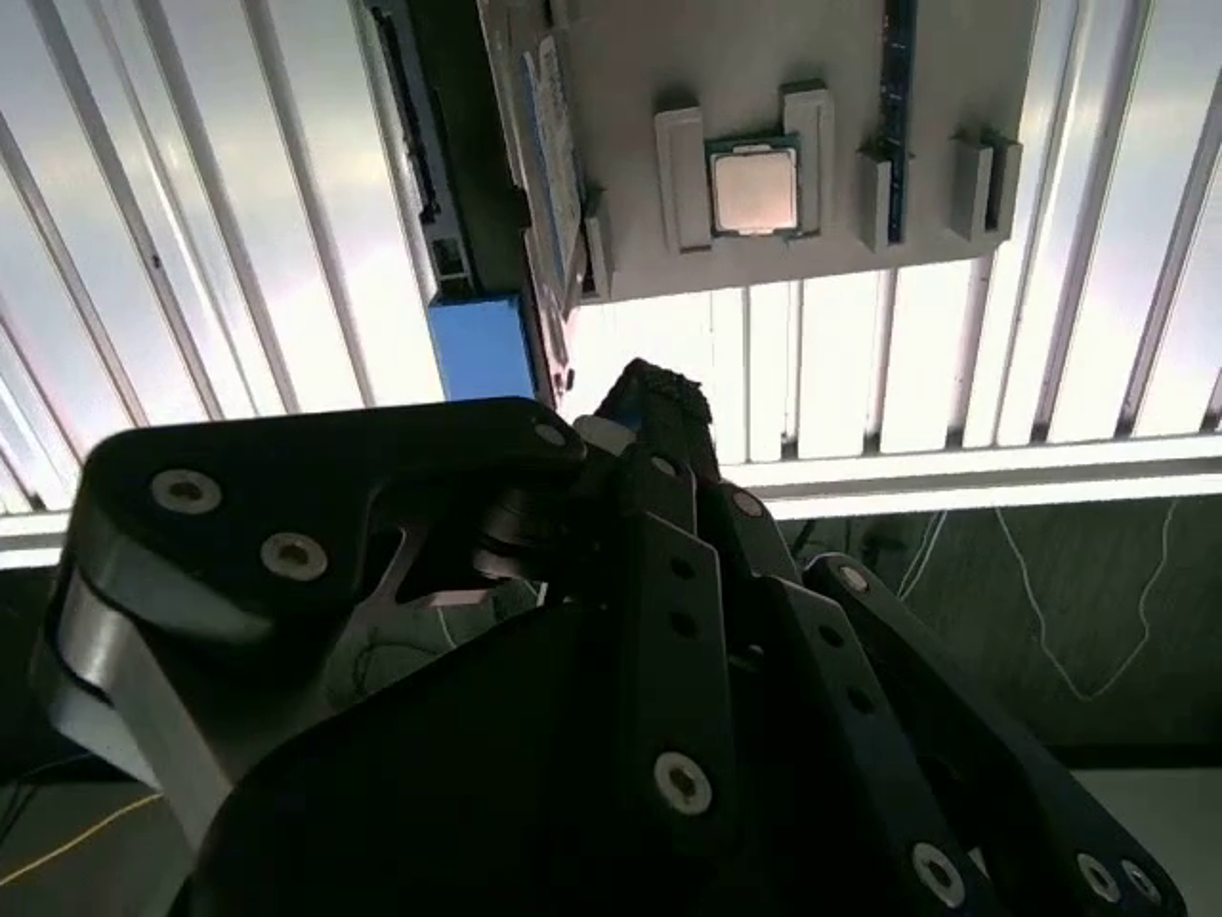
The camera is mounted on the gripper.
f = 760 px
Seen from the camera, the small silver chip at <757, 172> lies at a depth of 28.7 centimetres.
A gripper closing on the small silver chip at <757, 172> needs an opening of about 3.1 centimetres.
